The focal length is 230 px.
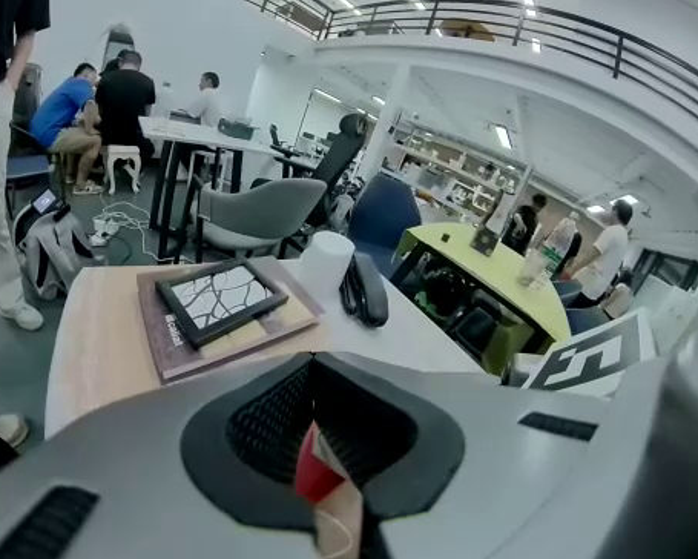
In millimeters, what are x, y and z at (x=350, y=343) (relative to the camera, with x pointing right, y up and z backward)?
(4, -101, -370)

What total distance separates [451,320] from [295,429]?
1.676 m

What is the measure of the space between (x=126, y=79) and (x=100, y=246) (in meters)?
1.238

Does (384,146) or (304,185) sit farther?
(384,146)

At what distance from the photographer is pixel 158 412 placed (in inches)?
2.10

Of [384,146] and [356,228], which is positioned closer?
[356,228]

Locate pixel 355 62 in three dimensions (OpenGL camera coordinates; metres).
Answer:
(0.249, 3.608, -2.902)

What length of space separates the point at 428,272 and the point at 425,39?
3.123 metres

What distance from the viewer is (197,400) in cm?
6.4

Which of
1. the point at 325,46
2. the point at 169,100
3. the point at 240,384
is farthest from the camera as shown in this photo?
the point at 325,46

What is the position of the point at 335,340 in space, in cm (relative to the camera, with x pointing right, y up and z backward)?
(-2.0, -9.5, -36.2)

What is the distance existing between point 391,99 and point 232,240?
3.371 m

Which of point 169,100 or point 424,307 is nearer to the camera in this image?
point 169,100

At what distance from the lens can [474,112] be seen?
3.288 m

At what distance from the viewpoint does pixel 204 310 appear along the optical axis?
24.5 centimetres

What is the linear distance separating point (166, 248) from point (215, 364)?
44.31 inches

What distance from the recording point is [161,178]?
1040 millimetres

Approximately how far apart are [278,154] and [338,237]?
37.32 inches

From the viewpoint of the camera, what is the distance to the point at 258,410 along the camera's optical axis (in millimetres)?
71

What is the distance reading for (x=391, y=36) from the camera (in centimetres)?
232.7

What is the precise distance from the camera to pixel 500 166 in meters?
2.546

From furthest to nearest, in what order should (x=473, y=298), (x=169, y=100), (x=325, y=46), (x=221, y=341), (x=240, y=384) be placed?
(x=325, y=46) → (x=473, y=298) → (x=169, y=100) → (x=221, y=341) → (x=240, y=384)

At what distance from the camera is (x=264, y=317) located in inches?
11.63
